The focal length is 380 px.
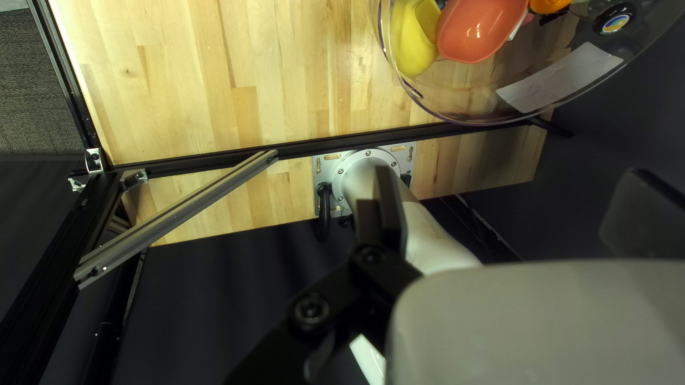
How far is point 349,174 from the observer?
1.935 feet

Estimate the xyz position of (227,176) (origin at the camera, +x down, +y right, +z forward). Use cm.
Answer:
(-1.9, -15.3, 51.6)

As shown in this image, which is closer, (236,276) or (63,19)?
(63,19)

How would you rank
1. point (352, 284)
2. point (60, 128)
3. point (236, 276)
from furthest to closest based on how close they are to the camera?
1. point (60, 128)
2. point (236, 276)
3. point (352, 284)

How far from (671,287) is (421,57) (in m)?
0.39

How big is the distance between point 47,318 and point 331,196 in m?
0.43

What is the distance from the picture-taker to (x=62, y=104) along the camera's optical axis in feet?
4.33

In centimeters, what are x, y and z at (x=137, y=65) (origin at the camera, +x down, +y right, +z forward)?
(-16.2, -26.1, 48.9)

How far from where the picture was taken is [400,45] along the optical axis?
0.42m

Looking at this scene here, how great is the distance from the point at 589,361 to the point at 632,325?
0.50 inches

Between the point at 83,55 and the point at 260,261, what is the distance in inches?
22.38

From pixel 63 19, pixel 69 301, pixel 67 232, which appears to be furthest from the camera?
pixel 63 19

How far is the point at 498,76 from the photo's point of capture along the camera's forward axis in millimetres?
636

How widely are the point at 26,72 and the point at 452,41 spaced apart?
1448 millimetres

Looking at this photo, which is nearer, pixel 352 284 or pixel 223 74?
pixel 352 284

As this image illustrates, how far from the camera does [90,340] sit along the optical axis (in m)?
0.69

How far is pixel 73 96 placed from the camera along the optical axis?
48.8 centimetres

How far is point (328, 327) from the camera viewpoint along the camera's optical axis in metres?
0.09

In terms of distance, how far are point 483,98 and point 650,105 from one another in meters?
0.23

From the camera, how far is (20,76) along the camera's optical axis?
1253mm

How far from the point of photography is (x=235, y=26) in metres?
0.50

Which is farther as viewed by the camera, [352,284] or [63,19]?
[63,19]

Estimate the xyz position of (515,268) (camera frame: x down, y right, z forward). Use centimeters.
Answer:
(1.6, 3.6, 7.7)
